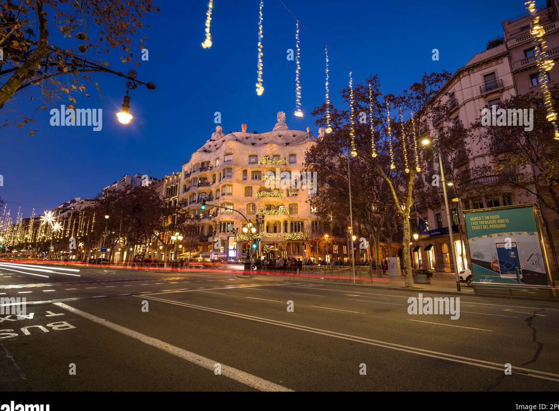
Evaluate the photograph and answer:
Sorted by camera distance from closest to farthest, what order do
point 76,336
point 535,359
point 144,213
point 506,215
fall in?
point 535,359 < point 76,336 < point 506,215 < point 144,213

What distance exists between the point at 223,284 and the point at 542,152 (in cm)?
2230

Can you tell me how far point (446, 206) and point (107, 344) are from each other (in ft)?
67.1

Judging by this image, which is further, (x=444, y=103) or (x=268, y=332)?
(x=444, y=103)

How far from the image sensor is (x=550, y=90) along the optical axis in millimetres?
16938

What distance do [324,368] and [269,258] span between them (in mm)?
45523

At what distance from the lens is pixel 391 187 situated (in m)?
17.9

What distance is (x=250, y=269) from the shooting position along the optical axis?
2981 cm

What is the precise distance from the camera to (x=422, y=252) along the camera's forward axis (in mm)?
39480

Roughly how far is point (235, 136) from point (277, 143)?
376 inches

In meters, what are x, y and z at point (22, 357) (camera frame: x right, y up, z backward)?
(-4.49, -2.66, -5.07)

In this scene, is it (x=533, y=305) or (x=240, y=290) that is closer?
(x=533, y=305)

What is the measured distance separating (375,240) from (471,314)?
22.0 metres

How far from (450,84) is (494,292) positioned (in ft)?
91.3

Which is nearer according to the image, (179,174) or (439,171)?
(439,171)

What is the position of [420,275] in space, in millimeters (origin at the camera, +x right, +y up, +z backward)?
(11227, -5577, -21572)

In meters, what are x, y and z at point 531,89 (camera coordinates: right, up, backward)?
(23.57, 10.91, -24.79)

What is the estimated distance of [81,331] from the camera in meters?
6.66

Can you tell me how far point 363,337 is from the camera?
19.9 feet

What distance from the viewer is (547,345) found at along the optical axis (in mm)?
5383

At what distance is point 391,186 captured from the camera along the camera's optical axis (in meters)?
17.9

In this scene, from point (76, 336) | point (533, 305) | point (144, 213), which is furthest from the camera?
point (144, 213)
